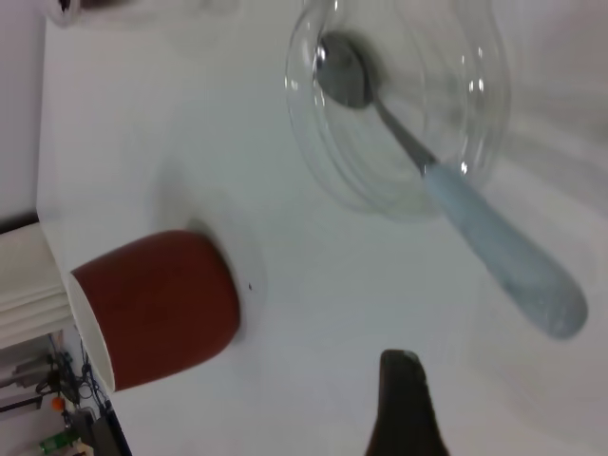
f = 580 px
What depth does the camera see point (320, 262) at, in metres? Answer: 0.288m
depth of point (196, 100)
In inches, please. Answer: 13.7in
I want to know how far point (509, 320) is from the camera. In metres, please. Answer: 0.199m
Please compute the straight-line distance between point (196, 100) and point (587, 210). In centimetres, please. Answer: 24.4cm
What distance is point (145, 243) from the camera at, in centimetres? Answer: 38.1cm
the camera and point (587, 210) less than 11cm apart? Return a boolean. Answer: False
